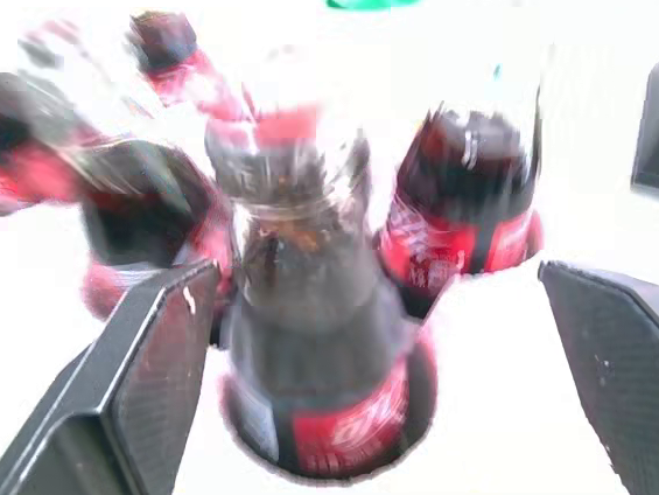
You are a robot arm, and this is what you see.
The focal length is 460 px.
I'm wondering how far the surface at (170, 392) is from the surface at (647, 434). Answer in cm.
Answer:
~7 cm
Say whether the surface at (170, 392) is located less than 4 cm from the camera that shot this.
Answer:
nope
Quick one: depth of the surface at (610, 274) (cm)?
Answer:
~8 cm
